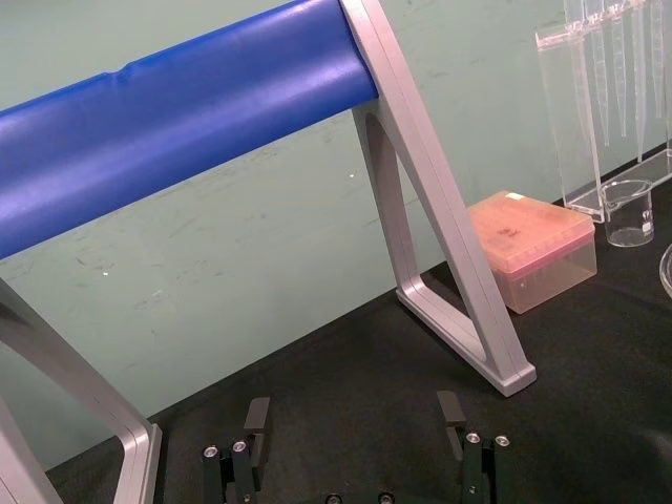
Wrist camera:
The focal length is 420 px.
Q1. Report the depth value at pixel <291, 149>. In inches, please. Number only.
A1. 23.9

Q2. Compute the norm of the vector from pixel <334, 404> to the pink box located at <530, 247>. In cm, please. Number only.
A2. 18.6

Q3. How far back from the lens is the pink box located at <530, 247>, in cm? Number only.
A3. 28.6

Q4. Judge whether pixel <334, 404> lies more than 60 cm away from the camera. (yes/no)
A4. No

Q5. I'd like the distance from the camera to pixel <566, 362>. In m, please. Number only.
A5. 0.264

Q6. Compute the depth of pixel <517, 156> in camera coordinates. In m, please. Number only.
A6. 0.734

